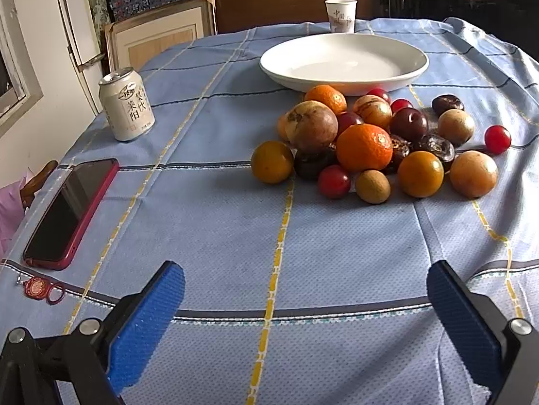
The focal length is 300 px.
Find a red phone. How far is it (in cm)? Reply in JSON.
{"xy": [51, 248], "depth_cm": 20.9}
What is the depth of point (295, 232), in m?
0.217
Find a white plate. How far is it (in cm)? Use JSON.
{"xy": [356, 63], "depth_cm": 46.7}
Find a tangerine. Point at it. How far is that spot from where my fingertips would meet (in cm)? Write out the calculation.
Where the fingertips would meet: at (304, 259), depth ≈ 13.1 cm
Tangerine: at (364, 147), depth ≈ 22.8 cm
Ahead = object depth - fingertip depth = 22.8 - 13.1 = 9.7 cm
Right of the fingertips ≈ 4.6 cm
Down from the fingertips ≈ -6.1 cm
Total distance = sqrt(ahead^2 + right^2 + down^2) = sqrt(9.7^2 + 4.6^2 + (-6.1)^2) = 12.3 cm
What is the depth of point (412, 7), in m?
1.194
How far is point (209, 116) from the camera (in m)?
0.378
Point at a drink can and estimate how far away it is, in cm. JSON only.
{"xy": [121, 90], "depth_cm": 31.3}
